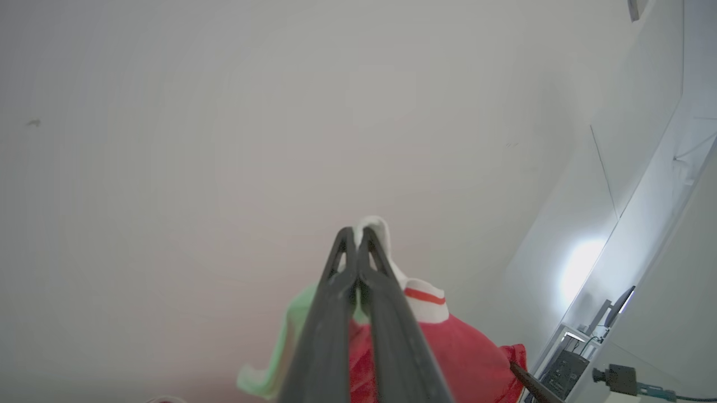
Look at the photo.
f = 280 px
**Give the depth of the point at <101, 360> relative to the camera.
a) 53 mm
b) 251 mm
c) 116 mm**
b)

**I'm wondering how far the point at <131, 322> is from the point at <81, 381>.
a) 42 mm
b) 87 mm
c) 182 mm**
b)

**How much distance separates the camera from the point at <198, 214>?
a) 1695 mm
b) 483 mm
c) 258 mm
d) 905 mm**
c)

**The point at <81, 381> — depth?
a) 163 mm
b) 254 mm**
b)

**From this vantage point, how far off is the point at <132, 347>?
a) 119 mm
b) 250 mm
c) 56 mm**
b)

